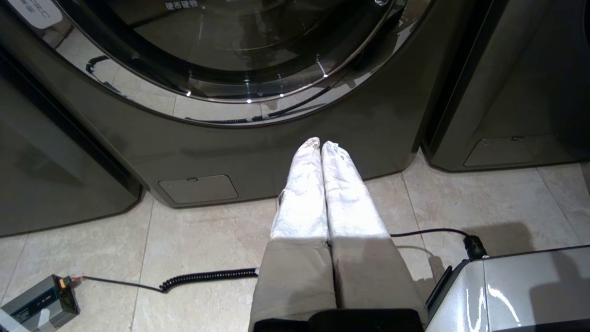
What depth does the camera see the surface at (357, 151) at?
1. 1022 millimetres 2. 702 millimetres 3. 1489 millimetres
2.

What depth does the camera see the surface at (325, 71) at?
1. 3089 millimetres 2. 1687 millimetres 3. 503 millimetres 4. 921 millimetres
3.

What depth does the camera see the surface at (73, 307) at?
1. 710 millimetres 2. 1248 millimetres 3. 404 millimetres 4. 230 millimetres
1.

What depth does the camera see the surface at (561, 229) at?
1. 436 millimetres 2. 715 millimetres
2.

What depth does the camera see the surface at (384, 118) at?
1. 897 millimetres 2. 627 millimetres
2.

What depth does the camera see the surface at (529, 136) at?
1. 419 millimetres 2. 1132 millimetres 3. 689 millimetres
3.

